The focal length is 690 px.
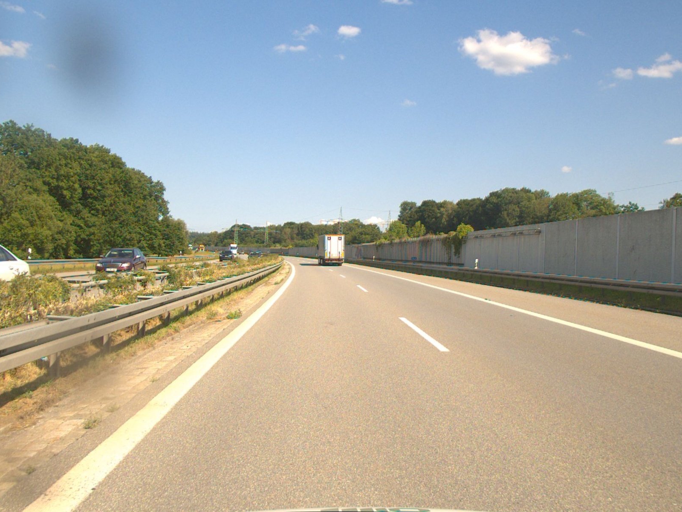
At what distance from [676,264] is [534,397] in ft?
58.1

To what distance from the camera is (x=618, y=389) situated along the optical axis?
7.98 metres

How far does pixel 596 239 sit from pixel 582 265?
1.68 m

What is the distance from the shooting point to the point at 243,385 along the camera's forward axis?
808 centimetres

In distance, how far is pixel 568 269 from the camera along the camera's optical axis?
104 ft

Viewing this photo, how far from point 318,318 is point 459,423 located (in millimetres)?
10442

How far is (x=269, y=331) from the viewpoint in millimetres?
13841

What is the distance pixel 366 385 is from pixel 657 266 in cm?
1908

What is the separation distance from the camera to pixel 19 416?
6224mm

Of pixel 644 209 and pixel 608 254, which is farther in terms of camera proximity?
pixel 608 254

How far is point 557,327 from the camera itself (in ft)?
47.9

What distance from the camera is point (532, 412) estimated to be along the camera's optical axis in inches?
265

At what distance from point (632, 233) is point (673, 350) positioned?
51.7 feet

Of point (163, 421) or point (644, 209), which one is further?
point (644, 209)

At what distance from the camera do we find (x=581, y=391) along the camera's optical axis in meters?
7.81

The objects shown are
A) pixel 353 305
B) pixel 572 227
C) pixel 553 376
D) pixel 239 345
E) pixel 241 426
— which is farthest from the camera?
pixel 572 227

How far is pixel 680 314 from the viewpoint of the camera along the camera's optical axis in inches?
688

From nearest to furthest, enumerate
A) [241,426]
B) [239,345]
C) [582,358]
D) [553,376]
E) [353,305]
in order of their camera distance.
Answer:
[241,426] < [553,376] < [582,358] < [239,345] < [353,305]

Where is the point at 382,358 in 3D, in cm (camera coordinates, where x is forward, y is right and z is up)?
(1018, 62, -144)

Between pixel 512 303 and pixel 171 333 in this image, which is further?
pixel 512 303

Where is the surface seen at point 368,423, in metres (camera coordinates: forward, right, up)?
(6.27, 0.24, -1.46)

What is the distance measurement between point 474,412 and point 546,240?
2928cm

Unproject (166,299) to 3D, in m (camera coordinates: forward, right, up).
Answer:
(11.60, -2.95, -0.70)
